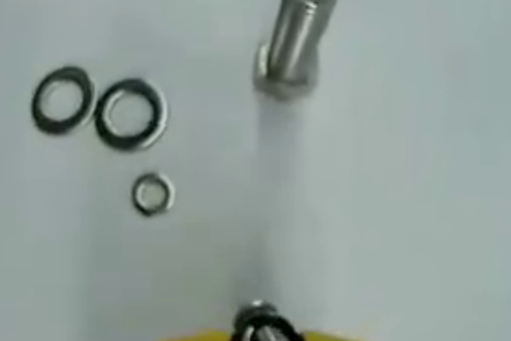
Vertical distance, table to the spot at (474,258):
0.0 cm.
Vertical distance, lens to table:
16.7 cm.
